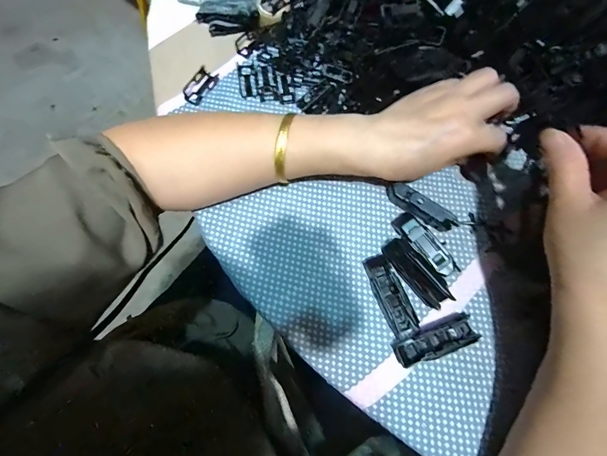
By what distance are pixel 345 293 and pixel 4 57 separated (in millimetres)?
1984

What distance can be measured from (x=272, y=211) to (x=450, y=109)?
0.547 feet

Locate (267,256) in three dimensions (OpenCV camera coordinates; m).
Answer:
(-0.032, 0.026, 0.283)

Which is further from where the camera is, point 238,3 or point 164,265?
point 164,265

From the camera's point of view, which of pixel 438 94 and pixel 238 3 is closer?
pixel 438 94

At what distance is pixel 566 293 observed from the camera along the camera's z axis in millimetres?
193

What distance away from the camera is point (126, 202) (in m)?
0.236

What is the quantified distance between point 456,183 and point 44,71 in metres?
1.861

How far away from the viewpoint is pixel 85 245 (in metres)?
0.209

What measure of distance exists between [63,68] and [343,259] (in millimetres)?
1792

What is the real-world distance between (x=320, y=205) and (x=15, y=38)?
6.464 ft

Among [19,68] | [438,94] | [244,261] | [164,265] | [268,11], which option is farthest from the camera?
[19,68]

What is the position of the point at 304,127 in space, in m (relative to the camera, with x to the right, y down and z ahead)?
(0.001, -0.080, 0.255)

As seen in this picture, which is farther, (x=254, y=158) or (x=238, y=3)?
(x=238, y=3)

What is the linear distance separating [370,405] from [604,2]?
1.273 feet

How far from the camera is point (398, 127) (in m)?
0.252

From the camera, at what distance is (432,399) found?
25.0cm

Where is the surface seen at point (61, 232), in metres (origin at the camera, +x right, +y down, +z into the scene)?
(-0.155, 0.003, 0.205)

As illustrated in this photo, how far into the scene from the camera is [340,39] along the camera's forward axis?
0.323 m

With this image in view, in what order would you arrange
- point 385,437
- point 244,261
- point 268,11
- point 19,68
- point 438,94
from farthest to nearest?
point 19,68 > point 385,437 > point 268,11 > point 244,261 > point 438,94

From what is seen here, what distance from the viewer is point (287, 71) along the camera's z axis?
335 millimetres

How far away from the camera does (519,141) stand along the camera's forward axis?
1.029ft

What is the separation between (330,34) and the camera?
32.5cm
